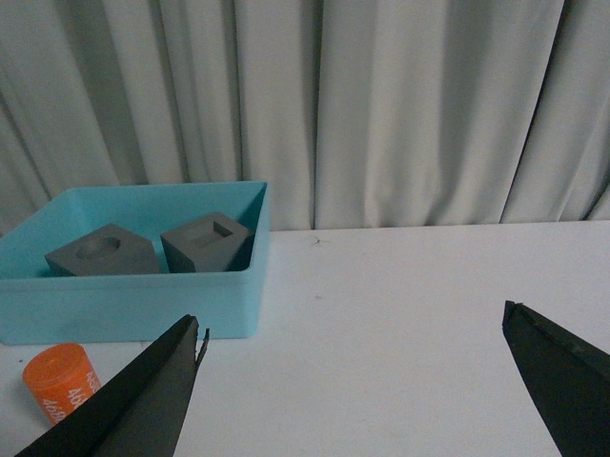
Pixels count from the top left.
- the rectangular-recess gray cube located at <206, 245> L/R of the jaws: Left
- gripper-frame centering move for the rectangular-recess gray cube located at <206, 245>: Left by 133 mm, then down by 180 mm
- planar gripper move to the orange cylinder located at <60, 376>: Left by 208 mm, then down by 185 mm
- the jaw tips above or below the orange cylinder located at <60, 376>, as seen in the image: Above
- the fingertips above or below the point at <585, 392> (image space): Above
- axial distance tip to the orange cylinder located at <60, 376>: 130 mm
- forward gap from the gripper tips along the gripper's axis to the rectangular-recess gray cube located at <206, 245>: 325 mm
